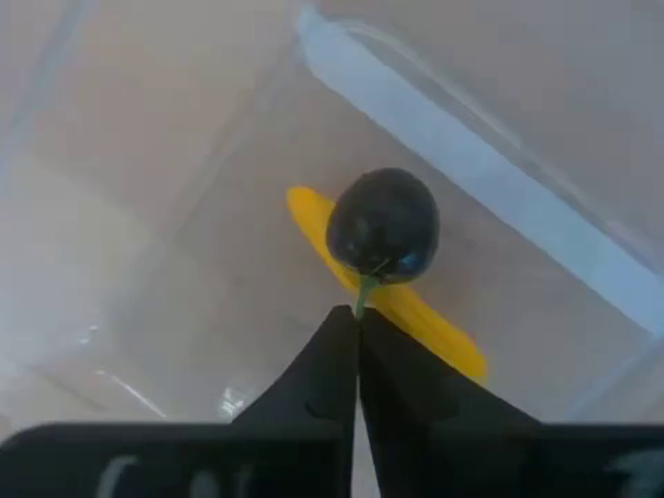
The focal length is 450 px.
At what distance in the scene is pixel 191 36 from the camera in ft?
0.38

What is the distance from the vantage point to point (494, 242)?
0.405 ft

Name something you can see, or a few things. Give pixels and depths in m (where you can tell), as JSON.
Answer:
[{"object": "orange-yellow carrot stick", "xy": [423, 329]}, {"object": "dark round berry", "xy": [383, 227], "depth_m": 0.103}]

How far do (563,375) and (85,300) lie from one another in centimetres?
14.6

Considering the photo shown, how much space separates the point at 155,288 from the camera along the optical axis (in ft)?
0.45

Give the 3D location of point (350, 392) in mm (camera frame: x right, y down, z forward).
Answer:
(3, 21, 65)

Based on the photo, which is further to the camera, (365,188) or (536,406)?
(536,406)

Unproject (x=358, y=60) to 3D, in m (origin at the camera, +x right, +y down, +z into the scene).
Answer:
(0.007, -0.048, 0.114)

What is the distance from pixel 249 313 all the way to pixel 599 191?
102mm

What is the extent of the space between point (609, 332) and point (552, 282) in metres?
0.02

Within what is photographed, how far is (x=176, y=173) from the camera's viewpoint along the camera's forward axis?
126 mm

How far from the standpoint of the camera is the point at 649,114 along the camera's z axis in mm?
111

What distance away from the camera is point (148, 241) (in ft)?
0.43

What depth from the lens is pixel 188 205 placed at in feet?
0.42

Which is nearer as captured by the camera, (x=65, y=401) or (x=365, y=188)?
(x=365, y=188)

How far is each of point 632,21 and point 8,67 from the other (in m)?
0.16

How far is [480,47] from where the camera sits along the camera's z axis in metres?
0.11
